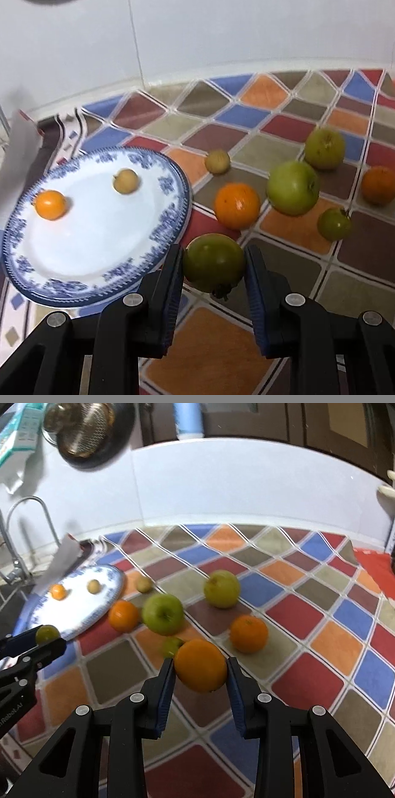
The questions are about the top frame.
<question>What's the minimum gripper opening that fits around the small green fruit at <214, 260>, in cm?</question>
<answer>2.8cm</answer>
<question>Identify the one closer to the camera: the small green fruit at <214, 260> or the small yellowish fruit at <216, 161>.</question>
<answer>the small green fruit</answer>
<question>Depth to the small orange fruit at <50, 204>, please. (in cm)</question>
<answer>23.3cm</answer>
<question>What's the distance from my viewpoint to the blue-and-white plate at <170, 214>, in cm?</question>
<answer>23.5cm</answer>
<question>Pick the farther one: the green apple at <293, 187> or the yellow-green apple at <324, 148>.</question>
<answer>the yellow-green apple</answer>
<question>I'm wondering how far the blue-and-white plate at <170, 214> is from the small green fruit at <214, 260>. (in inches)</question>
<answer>5.4in</answer>
